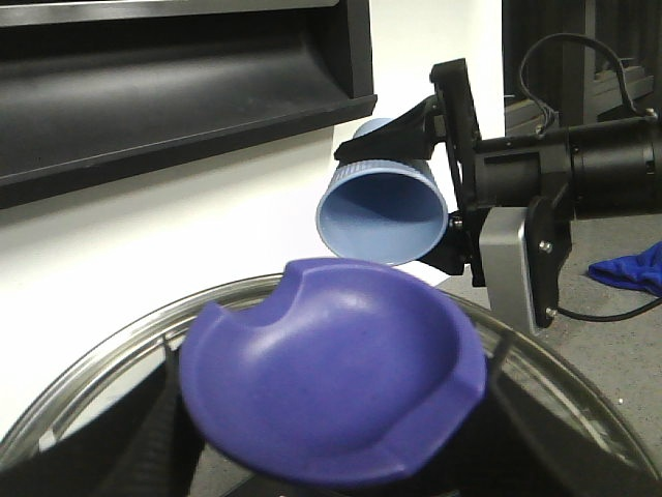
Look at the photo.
* **camera-to-surface at (475, 257) distance:** 0.325m.
* **the surface at (53, 164) z distance from camera:** 0.368m.
* **depth at the surface at (28, 351):** 0.438m.
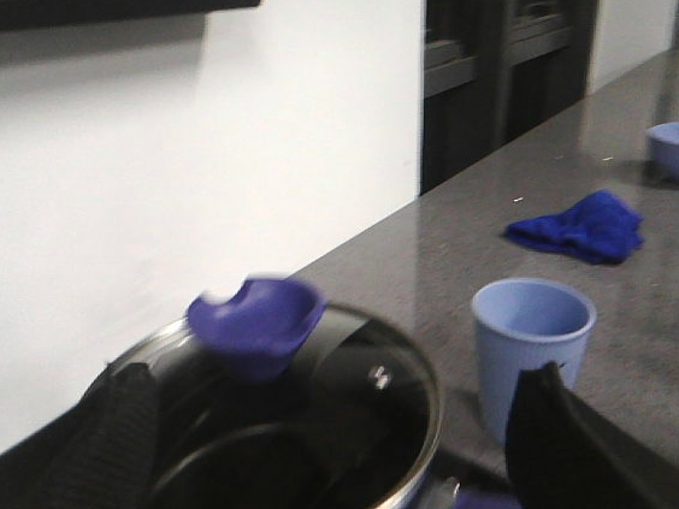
* **camera-to-surface at (228, 341) distance:** 0.255m.
* **the surface at (438, 414) z distance from camera:** 0.267m.
* **depth at the surface at (259, 58):** 0.593m.
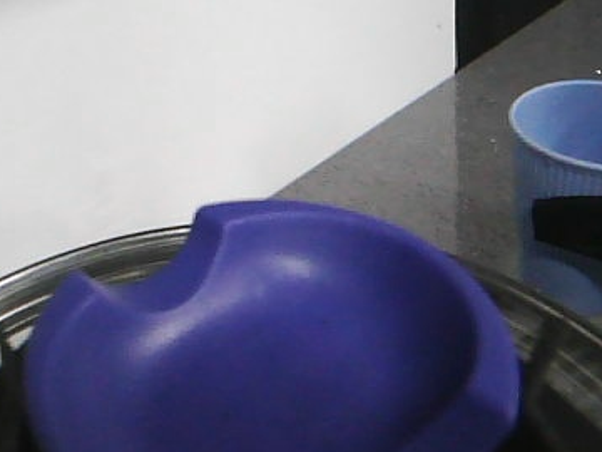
* **camera-to-surface at (234, 168) distance:** 0.678m.
* **the surface at (223, 111) z distance from camera:** 0.646m.
* **depth at the surface at (147, 374):** 0.099m.
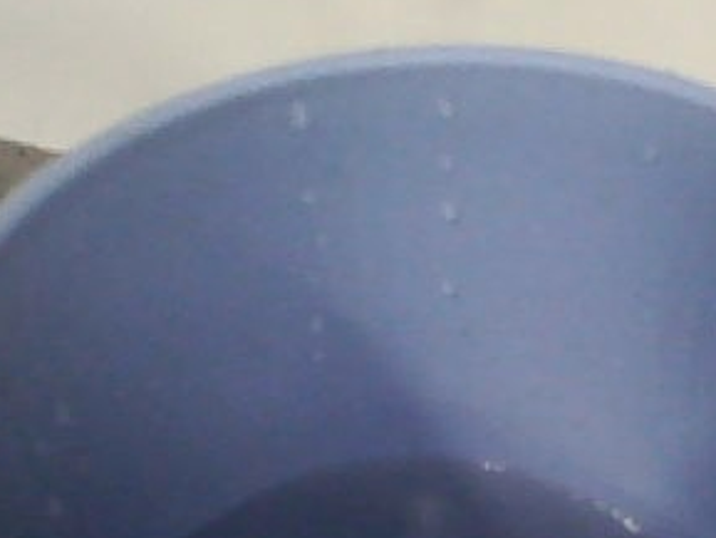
* **camera-to-surface at (521, 425) distance:** 0.127m.
* **the surface at (184, 454) z distance from camera:** 0.104m.
* **depth at the surface at (479, 35):** 0.441m.
